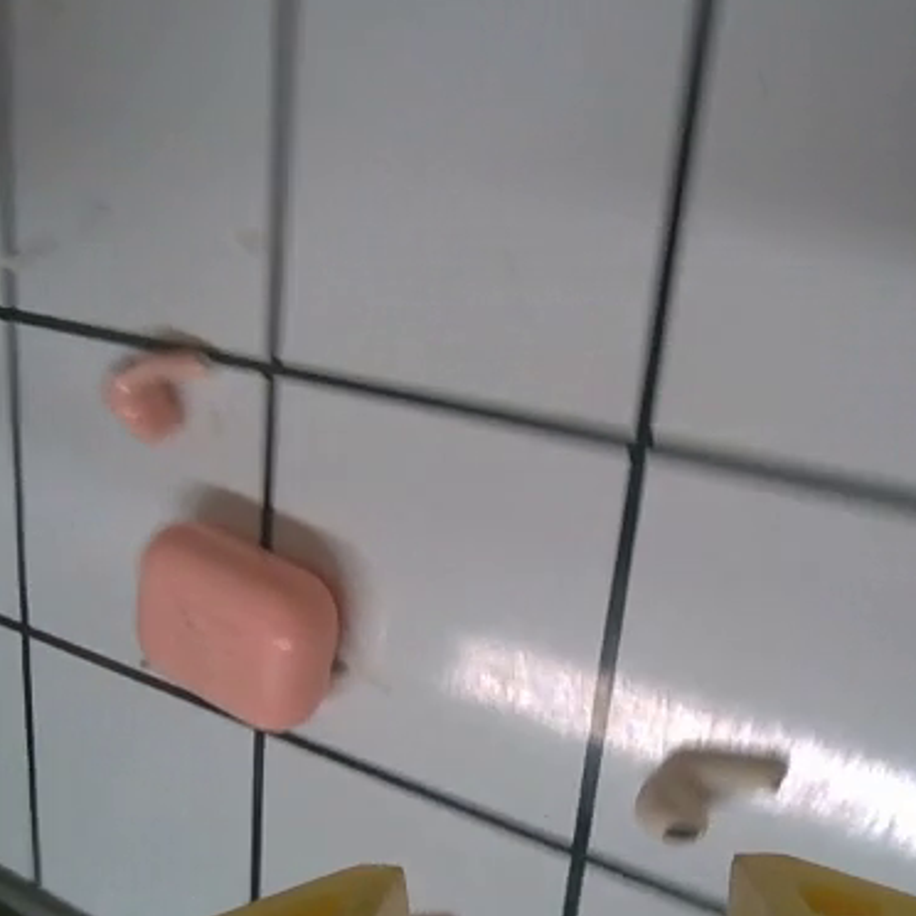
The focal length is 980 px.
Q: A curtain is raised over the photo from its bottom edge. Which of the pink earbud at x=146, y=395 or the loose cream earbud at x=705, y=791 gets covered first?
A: the loose cream earbud
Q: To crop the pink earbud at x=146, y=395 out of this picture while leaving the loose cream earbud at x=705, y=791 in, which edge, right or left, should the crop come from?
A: left
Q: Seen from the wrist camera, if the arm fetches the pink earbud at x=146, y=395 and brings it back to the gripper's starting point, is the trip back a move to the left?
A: no
